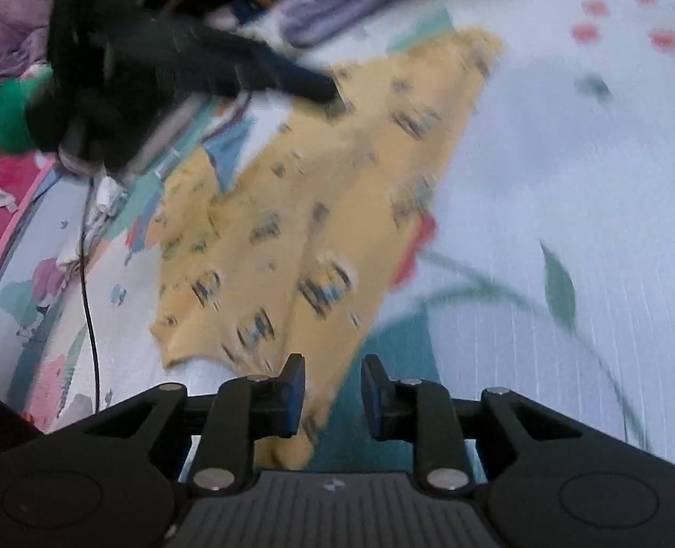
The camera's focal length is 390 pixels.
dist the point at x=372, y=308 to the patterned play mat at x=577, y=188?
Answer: 12.6 centimetres.
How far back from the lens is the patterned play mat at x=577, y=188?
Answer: 17.2 centimetres.
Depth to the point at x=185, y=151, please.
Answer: 59.4 centimetres.
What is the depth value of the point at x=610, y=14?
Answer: 20.5 centimetres.
